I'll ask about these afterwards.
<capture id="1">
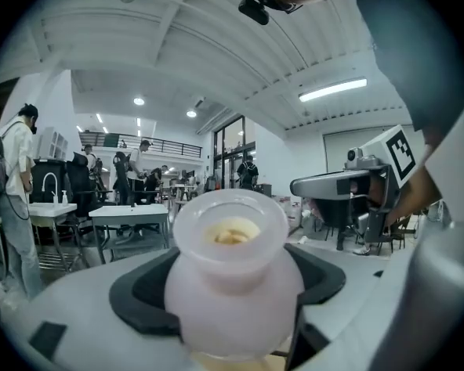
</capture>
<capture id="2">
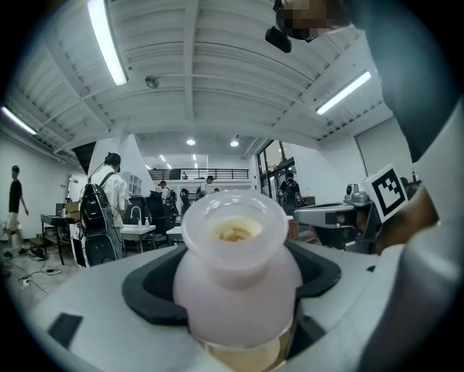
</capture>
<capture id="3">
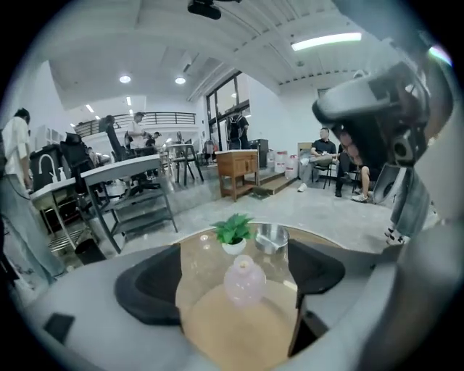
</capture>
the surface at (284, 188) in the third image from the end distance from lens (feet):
11.2
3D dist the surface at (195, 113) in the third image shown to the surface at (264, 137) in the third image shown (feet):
16.3
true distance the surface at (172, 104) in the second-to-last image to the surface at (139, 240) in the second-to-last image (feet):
7.3
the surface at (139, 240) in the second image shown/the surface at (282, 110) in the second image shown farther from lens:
surface at (282, 110) in the second image shown
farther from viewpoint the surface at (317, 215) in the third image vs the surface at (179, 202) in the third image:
surface at (179, 202) in the third image
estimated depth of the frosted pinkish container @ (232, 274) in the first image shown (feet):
0.2
